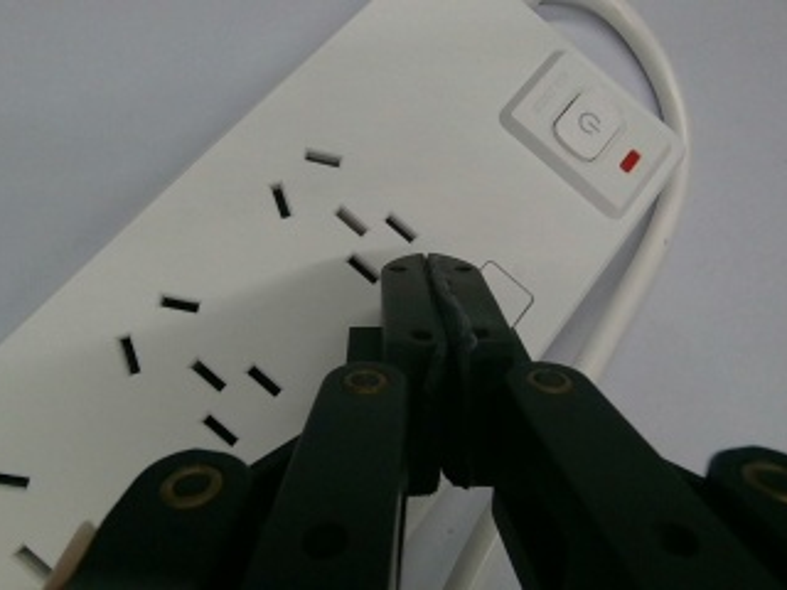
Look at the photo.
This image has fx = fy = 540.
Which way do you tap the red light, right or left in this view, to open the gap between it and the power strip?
Right
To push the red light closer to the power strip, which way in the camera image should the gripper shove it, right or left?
Left
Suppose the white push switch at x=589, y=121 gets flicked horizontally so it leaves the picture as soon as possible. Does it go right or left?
Right
